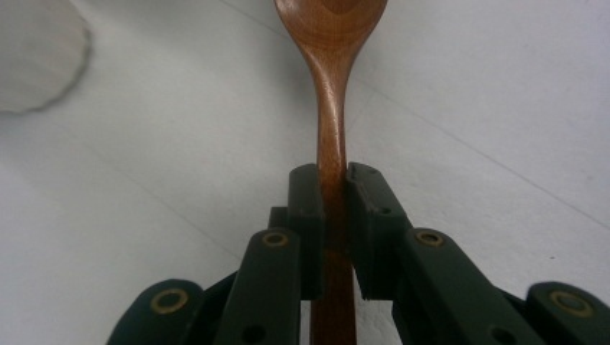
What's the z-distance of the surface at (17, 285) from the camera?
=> 136 mm
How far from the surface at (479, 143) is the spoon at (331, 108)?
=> 71 mm
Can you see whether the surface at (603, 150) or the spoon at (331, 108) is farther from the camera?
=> The surface at (603, 150)
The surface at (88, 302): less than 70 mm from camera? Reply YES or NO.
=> NO
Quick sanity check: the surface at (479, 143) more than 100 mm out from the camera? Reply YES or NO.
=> YES
